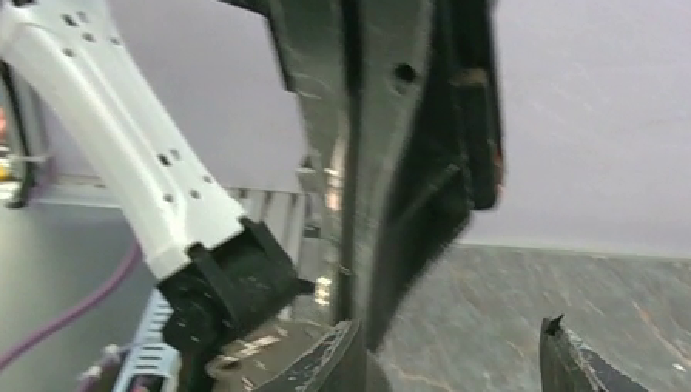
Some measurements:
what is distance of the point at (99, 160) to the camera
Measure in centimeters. 47.7 cm.
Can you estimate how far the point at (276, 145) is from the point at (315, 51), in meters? 0.605 m.
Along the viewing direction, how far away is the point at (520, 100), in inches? 29.8 in.
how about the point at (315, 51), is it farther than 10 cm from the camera Yes.
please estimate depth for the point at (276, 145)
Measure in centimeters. 80.8 cm.
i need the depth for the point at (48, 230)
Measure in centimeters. 73.6 cm.
